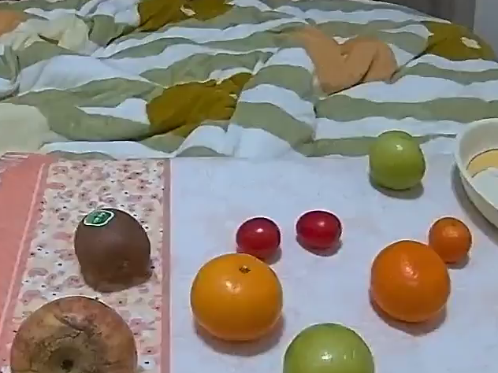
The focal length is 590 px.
Is the kiwi closer to the right or left edge of the photo? left
If the robot shifts sideways to the camera's left, does it go away from or toward the blemished apple? toward
